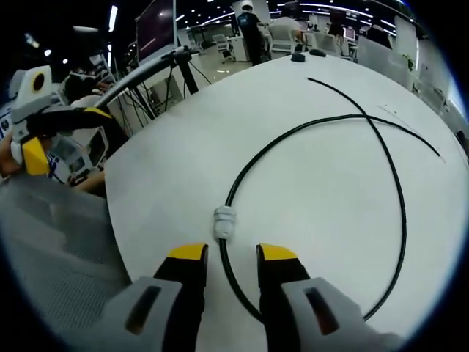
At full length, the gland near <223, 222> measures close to 3 centimeters.
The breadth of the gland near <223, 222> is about 2 centimeters.
